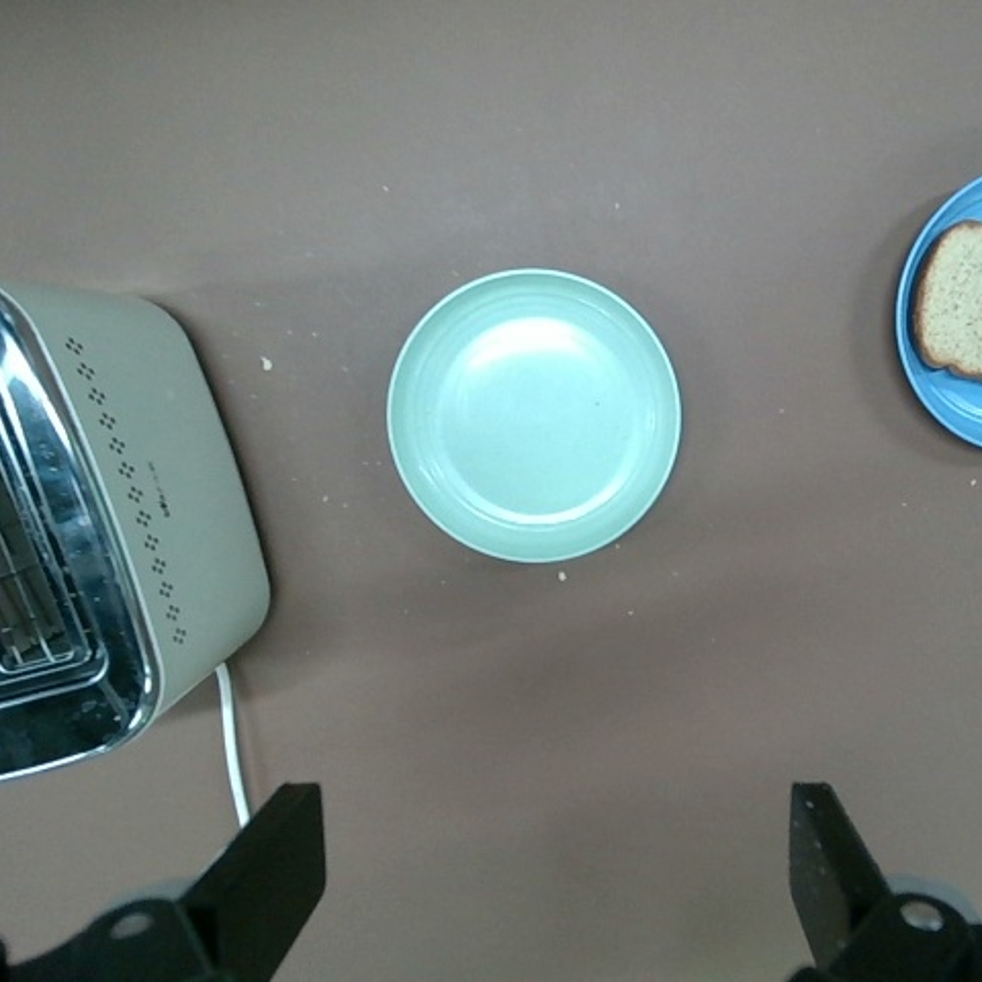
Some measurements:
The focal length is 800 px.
on the wrist cam picture how far up or down is the toaster located at (93, 532) from where the fingers aim
Up by 2.7 cm.
If I want the fingers aimed exactly at the green plate located at (537, 416), how do I shift them without going forward?
Left by 4.2 cm / up by 8.6 cm.
What is the forward (approach-axis) distance from the jaw tips to the toaster located at (93, 532)?
21.9 cm.
Is the gripper going to be short of the green plate located at (537, 416) even after moving 90 cm in the direction it points? True or false?
False.
Should the hand be moved left or right to match up with the toaster located at (93, 532)?
Left.
